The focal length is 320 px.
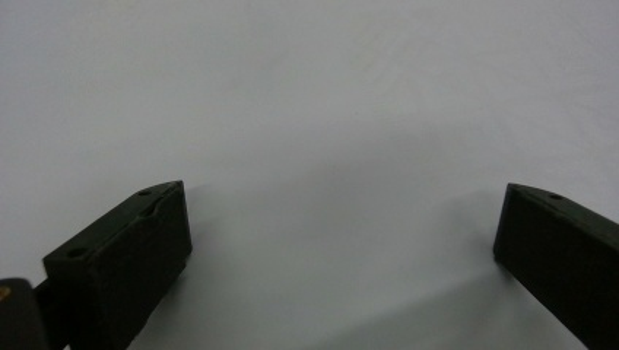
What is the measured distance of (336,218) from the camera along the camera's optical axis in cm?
12.1

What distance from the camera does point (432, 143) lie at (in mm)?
136

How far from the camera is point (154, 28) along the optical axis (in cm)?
16.6

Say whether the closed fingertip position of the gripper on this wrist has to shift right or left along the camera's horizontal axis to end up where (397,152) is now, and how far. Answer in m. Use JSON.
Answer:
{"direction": "right", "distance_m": 0.027}

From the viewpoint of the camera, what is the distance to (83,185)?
5.01 inches

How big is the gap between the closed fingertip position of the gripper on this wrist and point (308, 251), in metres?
0.02

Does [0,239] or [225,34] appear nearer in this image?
[0,239]

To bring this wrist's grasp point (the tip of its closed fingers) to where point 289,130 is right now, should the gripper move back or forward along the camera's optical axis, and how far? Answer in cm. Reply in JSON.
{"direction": "forward", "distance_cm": 2.5}

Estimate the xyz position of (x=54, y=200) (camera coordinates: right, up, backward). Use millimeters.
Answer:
(-101, -10, -125)

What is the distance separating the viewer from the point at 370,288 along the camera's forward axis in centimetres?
11.0

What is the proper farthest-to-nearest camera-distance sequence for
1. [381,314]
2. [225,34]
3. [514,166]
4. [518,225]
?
[225,34]
[514,166]
[381,314]
[518,225]

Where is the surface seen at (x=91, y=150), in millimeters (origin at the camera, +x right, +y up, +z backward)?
(-93, 10, -134)

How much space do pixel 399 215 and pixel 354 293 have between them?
34mm

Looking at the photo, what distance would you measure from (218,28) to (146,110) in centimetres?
5.9

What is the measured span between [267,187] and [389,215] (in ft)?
0.16

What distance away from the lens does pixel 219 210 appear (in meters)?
0.12

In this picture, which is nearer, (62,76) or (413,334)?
(413,334)

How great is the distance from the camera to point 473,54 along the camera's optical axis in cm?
15.5

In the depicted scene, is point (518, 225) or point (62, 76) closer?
point (518, 225)

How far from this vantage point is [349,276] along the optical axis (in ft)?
0.37

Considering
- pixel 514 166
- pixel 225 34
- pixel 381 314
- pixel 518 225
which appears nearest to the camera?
pixel 518 225

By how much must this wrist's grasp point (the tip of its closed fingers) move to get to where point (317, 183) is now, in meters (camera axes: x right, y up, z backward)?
(-0.006, 0.004, -0.013)

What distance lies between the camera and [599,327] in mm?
66

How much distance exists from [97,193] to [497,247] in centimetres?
15.5

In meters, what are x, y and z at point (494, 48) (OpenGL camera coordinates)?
(0.092, 0.063, -0.157)

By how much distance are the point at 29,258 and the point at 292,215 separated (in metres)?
0.10

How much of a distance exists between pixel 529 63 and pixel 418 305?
0.13 metres
